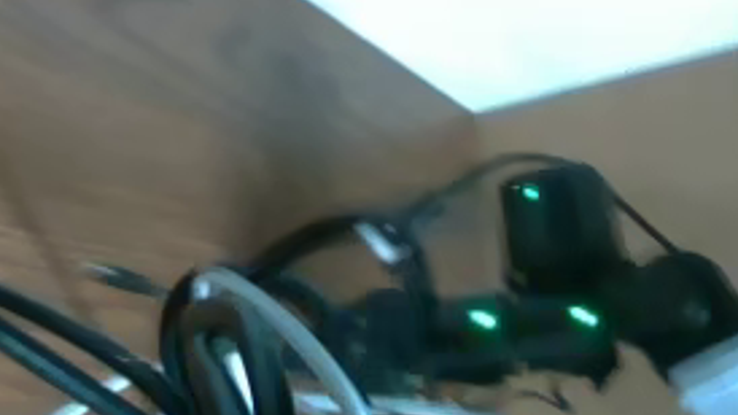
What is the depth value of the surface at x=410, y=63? Roughly 39.0in.
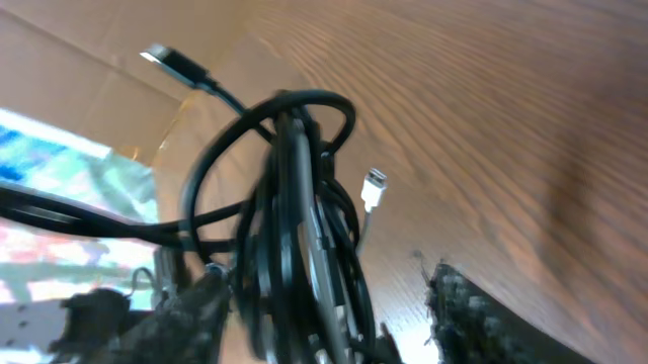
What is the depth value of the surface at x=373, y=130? Roughly 15.2in.
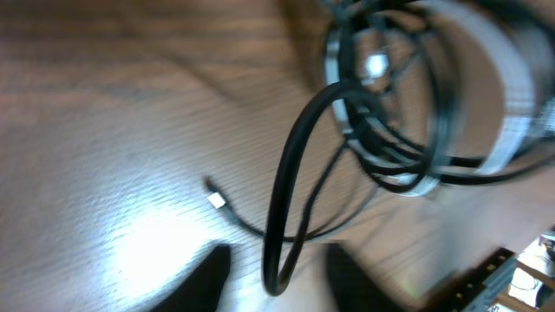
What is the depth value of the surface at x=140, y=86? Roughly 6.7in.
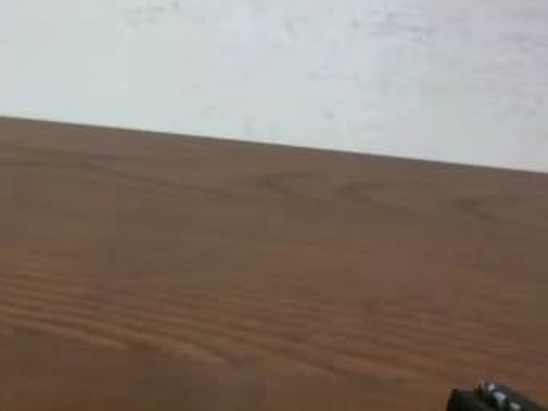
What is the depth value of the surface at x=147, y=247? Roughly 16.1in.
